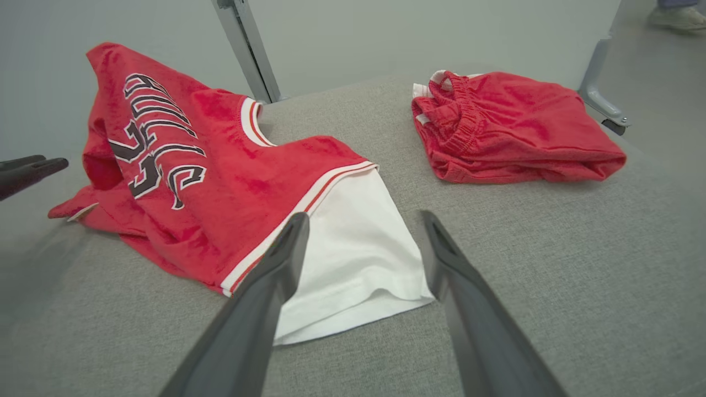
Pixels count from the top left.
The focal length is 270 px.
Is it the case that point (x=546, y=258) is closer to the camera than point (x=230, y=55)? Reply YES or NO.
YES.
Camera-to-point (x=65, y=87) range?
Approx. 65.2 centimetres.
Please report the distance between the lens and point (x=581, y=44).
Approx. 76.8 centimetres.
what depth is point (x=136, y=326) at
Approx. 20.1 centimetres.
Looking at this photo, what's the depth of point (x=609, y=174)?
Approx. 21.7 centimetres.
